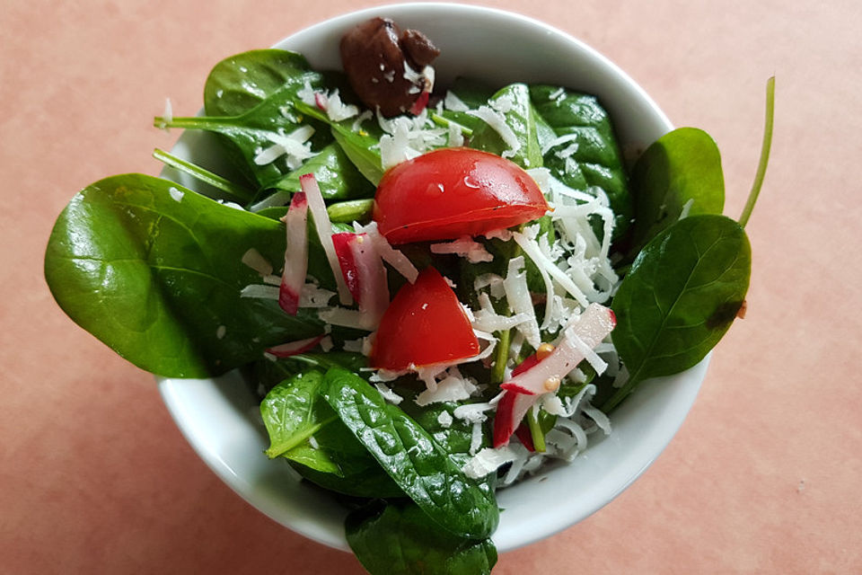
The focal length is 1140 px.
> I need the length of the spinach leaf at (166, 277).
64 millimetres
> Tell me the distance from the viewpoint to the cooked mushroom piece at (386, 65).
272 millimetres
> the cherry tomato wedge at (454, 196) how wide
20 millimetres
> what depth is the spinach leaf at (166, 277) at
264 millimetres
> For the log: distance between the radish slice with red edge at (549, 370) and the spinach leaf at (166, 277)?
91 millimetres
> How wide does the hand have to open to take the cooked mushroom piece at (386, 65)?
22 millimetres
> how wide the spinach leaf at (166, 277) is?
40 millimetres
